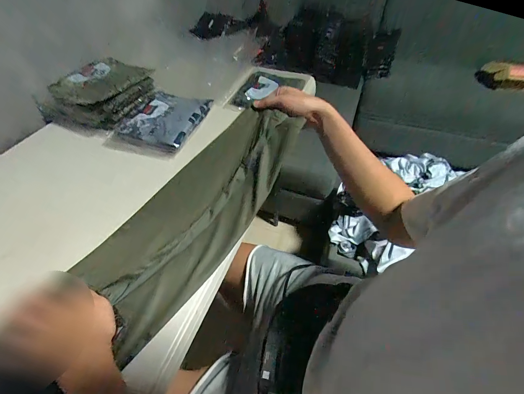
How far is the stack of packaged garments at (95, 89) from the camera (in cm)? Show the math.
Endpoints: (48, 122), (152, 69)
Physical size ≈ 30.4 cm
Size in the image = sqrt((152 - 48)^2 + (122 - 69)^2) = 117 px
Focal length ≈ 280 px
Depth = focal length * physical size / size in the image = 280 * 30.4 / 117 = 72.8 cm
